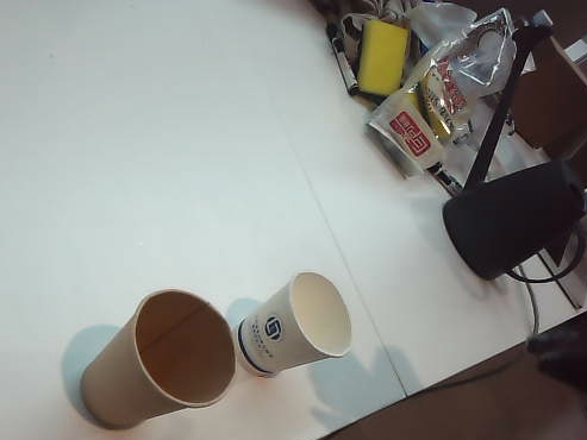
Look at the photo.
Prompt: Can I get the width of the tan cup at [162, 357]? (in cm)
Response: Probably around 6.6 cm.

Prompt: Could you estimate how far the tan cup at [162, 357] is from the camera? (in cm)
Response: 38.0 cm or so.

